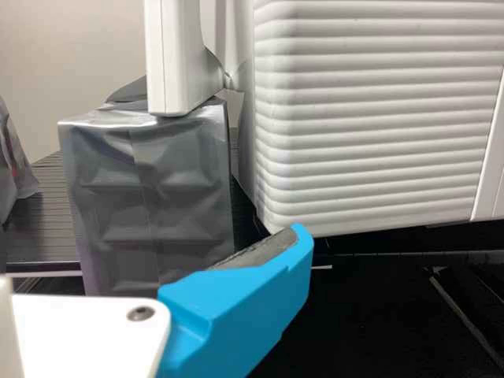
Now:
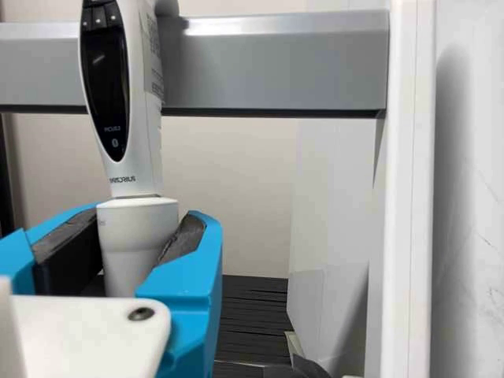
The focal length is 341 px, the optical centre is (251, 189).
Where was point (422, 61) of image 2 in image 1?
out of view
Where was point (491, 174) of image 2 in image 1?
out of view
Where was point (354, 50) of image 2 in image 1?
out of view
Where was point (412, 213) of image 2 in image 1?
out of view
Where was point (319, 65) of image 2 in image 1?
out of view
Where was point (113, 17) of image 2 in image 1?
out of view
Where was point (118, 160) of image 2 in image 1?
out of view
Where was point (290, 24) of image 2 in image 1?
out of view
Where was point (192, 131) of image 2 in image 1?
out of view
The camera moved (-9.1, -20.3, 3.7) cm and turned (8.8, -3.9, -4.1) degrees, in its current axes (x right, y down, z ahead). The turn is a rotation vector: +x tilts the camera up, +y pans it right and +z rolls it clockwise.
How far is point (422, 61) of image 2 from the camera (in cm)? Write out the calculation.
Same point in image 1: out of view, so can't triangulate
Estimated depth ≈ 15.2 cm
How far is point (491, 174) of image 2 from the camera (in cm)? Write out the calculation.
Same point in image 1: out of view, so can't triangulate
Estimated depth ≈ 15.2 cm
